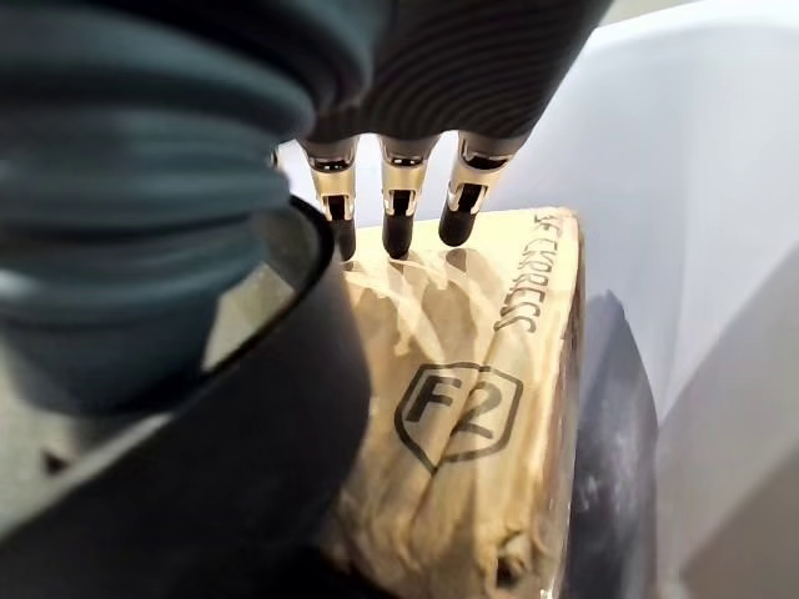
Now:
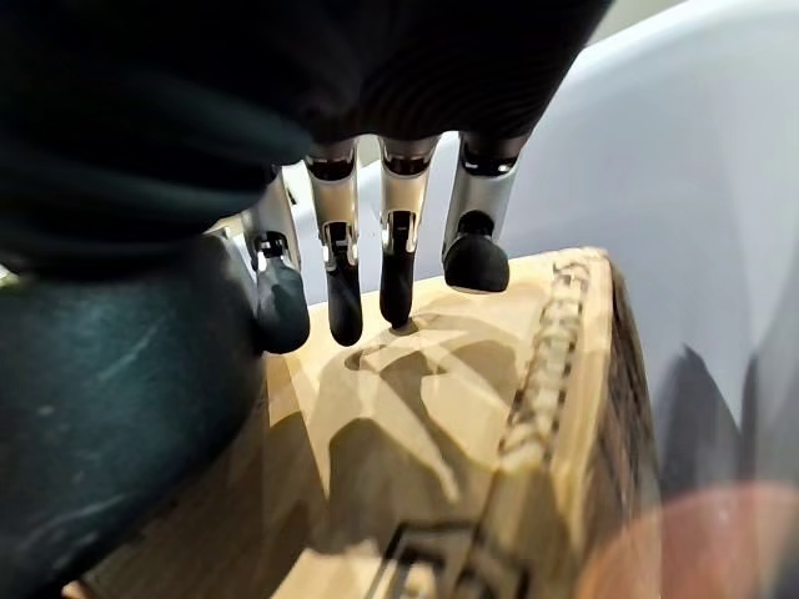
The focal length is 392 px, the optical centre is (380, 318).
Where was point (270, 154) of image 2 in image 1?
on the gripper
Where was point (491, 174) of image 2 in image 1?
on the gripper
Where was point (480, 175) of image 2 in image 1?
on the gripper
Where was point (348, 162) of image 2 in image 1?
on the gripper
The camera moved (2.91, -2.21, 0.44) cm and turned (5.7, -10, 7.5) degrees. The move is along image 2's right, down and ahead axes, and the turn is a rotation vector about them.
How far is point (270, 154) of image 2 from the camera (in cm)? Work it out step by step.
Match in image 1: it moves with the camera, so can't triangulate
Estimated depth: about 6.2 cm
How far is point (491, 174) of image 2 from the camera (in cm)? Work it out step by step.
Match in image 1: it moves with the camera, so can't triangulate
Estimated depth: about 11.1 cm
